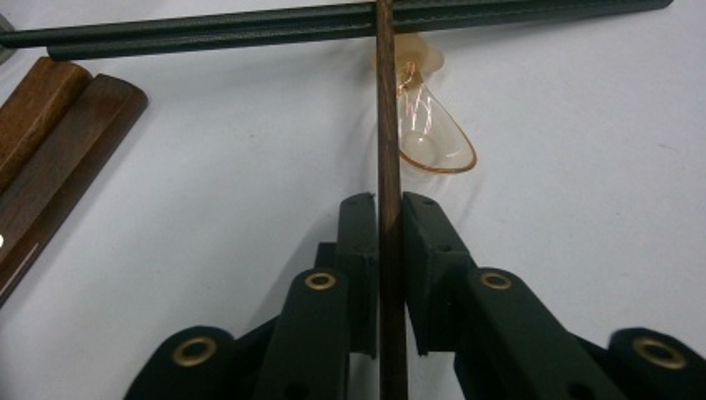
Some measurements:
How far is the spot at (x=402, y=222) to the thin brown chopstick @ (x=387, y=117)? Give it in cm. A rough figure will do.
3
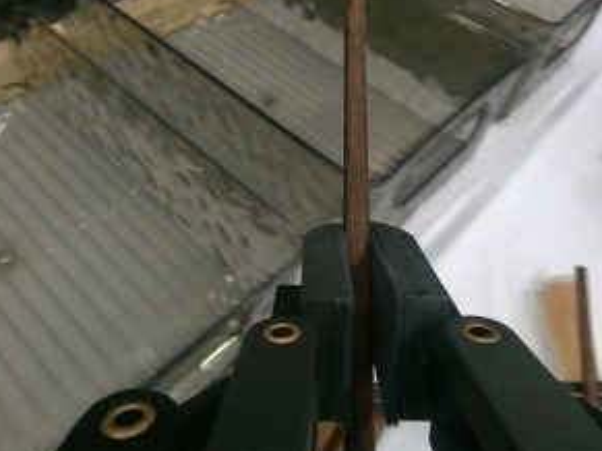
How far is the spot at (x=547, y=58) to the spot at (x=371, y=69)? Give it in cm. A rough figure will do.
13
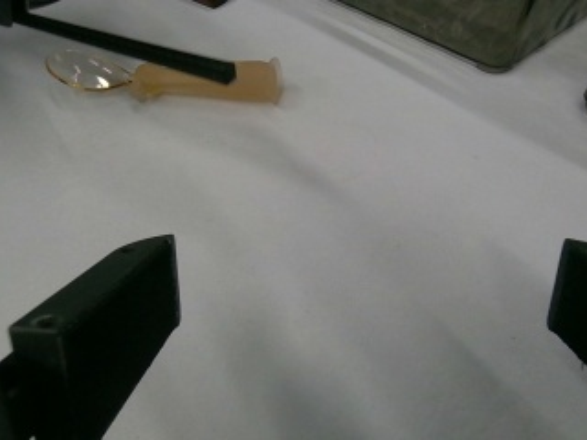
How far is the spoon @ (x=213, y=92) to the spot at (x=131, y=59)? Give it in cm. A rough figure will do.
8
